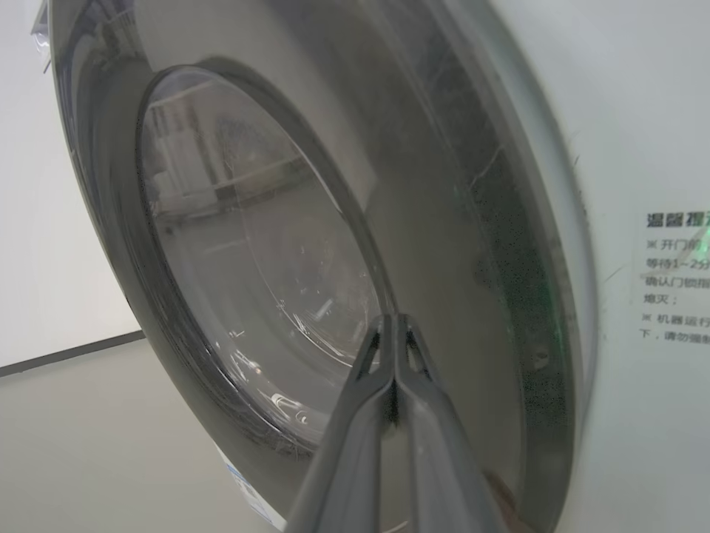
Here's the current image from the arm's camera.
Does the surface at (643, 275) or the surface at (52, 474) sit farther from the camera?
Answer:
the surface at (52, 474)
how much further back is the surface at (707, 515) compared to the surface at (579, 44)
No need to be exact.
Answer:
22 millimeters
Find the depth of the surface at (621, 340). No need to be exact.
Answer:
121 millimeters
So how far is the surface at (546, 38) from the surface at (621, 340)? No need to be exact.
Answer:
104 millimeters
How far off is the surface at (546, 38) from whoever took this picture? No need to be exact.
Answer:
104 millimeters
